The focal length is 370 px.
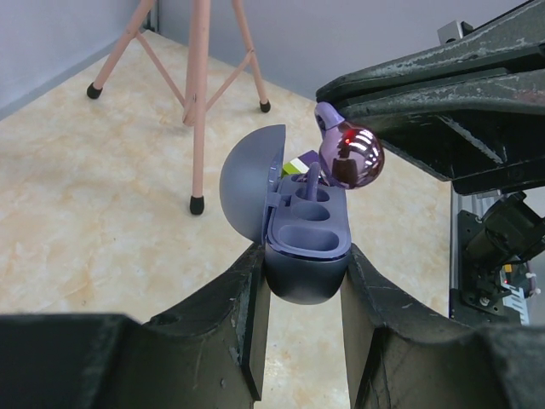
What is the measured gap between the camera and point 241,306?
0.281 feet

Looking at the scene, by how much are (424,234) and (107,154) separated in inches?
20.27

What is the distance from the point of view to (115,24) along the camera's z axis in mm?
762

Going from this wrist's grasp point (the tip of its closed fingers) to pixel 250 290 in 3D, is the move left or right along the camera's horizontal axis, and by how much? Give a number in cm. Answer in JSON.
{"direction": "left", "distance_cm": 1.8}

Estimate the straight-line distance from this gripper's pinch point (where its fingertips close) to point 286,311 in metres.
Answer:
0.336

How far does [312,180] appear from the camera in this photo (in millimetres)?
136

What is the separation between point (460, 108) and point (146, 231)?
0.452m

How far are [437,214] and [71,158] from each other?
1.951 feet

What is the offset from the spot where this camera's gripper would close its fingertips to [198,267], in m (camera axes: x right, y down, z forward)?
(-0.105, 0.061, 0.329)

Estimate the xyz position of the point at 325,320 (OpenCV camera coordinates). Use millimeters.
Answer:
(69, 149, 467)

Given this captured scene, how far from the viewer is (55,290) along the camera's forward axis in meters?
0.423

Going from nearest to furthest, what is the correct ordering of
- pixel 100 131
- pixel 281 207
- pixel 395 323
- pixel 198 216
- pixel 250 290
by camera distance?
pixel 395 323, pixel 250 290, pixel 281 207, pixel 198 216, pixel 100 131

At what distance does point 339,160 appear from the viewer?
10.1 centimetres

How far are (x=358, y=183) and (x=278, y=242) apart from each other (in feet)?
0.095

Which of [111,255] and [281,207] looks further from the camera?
[111,255]

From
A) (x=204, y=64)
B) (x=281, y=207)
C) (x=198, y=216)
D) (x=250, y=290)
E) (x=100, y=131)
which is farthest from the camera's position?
(x=100, y=131)

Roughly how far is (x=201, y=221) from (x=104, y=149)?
188mm

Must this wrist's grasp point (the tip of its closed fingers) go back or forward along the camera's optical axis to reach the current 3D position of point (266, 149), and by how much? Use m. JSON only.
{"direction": "back", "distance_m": 0.024}

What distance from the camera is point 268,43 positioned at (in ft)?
2.506

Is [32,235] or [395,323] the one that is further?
[32,235]

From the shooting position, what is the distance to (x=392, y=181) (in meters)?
0.668

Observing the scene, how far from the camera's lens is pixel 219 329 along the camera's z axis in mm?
65

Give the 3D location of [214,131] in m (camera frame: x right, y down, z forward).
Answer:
(-0.099, -0.125, 0.645)

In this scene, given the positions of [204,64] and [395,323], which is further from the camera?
[204,64]

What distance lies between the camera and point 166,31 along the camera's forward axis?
846mm

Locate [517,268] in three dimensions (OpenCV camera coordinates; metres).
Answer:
(0.418, 0.110, 0.590)

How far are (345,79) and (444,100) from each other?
2.9cm
